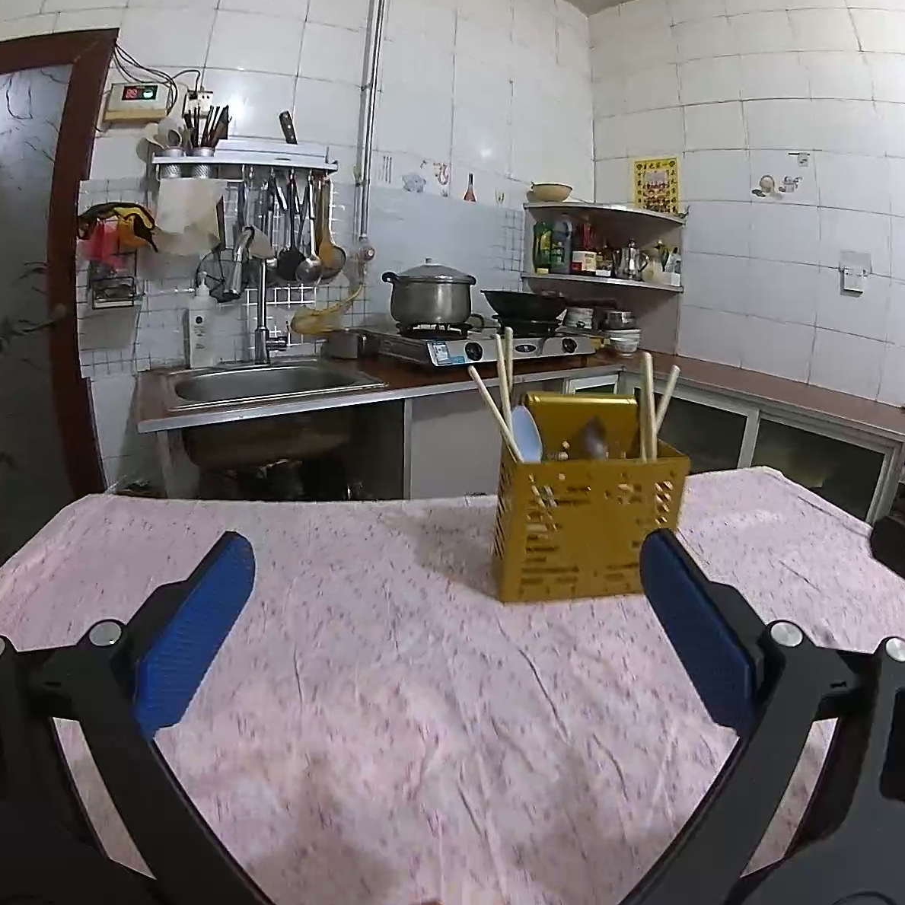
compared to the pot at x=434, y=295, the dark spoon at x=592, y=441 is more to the right in this shot.
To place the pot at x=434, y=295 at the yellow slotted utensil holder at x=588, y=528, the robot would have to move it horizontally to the right in the image.
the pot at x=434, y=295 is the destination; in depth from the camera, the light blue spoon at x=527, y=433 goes farther
